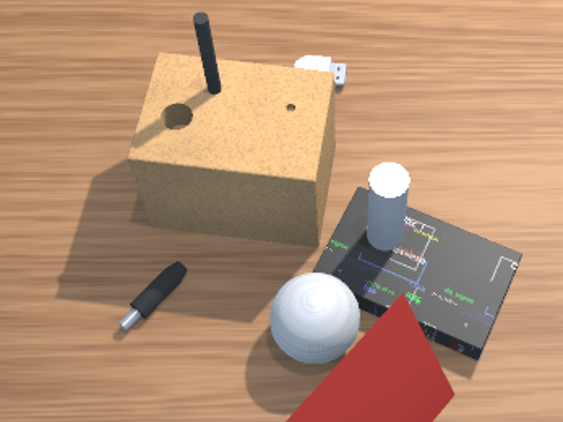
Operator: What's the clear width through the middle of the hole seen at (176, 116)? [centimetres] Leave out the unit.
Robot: 1.5
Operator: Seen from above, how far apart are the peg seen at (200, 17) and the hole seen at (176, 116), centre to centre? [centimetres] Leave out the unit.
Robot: 2.3
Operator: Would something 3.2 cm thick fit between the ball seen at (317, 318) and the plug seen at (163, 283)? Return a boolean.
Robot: True
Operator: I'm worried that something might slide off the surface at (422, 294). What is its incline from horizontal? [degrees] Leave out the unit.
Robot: 0
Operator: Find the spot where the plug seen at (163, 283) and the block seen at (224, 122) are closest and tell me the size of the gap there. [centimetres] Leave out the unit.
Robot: 2.0
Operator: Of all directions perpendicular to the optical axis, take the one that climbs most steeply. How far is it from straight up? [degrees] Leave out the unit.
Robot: 62
